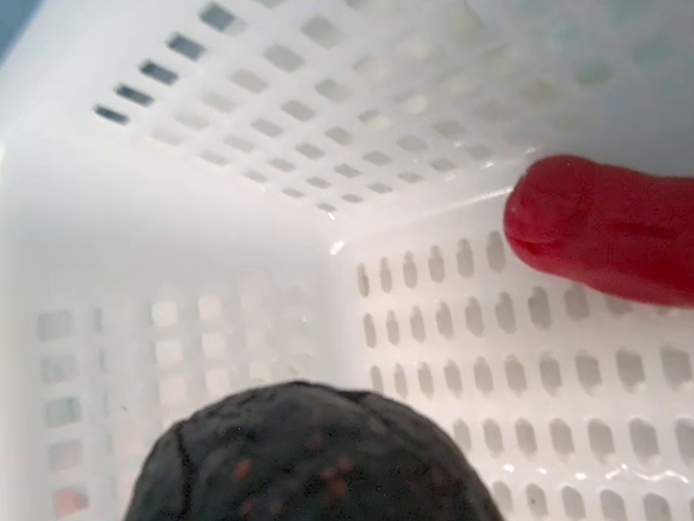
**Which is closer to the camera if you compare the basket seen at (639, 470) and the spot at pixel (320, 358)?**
the basket seen at (639, 470)

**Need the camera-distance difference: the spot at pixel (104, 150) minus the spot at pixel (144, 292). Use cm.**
-2.1 cm

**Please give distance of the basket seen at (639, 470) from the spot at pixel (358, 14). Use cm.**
11.6 cm

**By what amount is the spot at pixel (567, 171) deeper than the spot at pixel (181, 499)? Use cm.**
6.7 cm

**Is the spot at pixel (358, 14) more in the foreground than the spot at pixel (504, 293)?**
yes

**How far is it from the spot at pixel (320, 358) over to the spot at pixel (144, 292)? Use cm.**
6.0 cm

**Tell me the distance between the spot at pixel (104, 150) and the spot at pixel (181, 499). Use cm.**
9.7 cm

